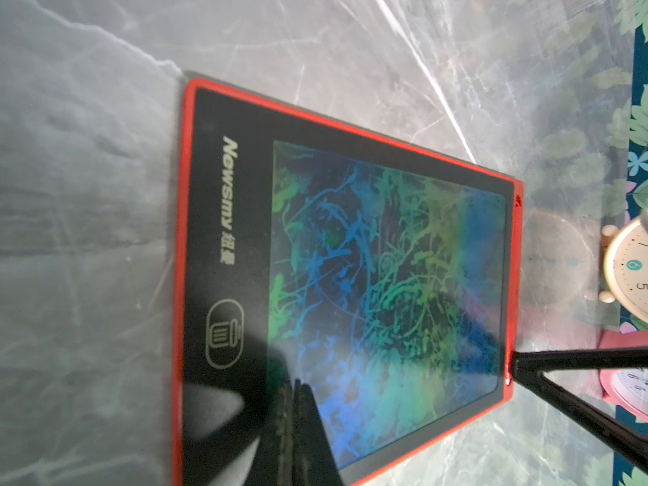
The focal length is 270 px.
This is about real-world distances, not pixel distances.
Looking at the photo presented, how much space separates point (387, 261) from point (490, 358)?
0.359ft

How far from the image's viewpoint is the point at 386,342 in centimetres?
12.3

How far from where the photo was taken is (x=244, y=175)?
0.085 m

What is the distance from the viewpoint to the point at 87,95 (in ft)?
0.209

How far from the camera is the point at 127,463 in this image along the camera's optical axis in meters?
0.071

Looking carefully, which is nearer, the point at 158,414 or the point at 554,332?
the point at 158,414

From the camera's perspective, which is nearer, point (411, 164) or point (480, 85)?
point (411, 164)

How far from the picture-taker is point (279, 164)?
0.301ft

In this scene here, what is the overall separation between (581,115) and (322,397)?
0.322 metres

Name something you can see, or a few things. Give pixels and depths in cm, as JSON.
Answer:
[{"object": "red tablet", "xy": [225, 201], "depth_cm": 8.1}]

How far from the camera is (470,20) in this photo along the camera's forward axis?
0.157 meters

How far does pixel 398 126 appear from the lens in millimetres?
126

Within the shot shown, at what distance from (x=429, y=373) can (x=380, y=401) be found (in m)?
0.034

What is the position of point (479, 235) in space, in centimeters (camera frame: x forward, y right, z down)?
(16.6, 9.0, -0.4)

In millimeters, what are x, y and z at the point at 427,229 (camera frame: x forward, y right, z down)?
(138, 50, -6)

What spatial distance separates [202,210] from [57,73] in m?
0.044

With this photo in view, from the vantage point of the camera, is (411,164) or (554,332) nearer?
(411,164)

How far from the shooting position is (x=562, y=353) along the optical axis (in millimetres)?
181
